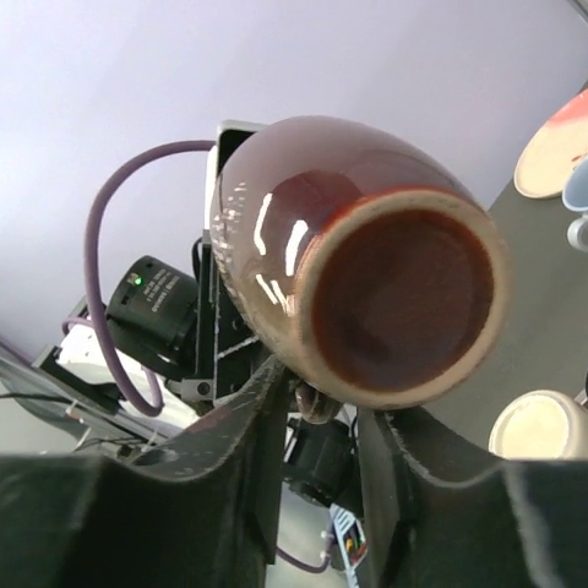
Numbering the items starting from the image's left edge, which gets number 1, the mug at pixel (365, 266) or the handle at pixel (583, 223)?
the mug
A robot must reject the incorrect claim about distance to the camera. Which does it reject: the mug at pixel (365, 266) is nearer or the handle at pixel (583, 223) is nearer?
the handle is nearer
To move the view from the mug at pixel (365, 266) over to the handle at pixel (583, 223), should the camera pan left or right?
right
Subtracting the camera distance of the handle at pixel (583, 223) from that of the mug at pixel (365, 266), is the result positive or negative?
negative
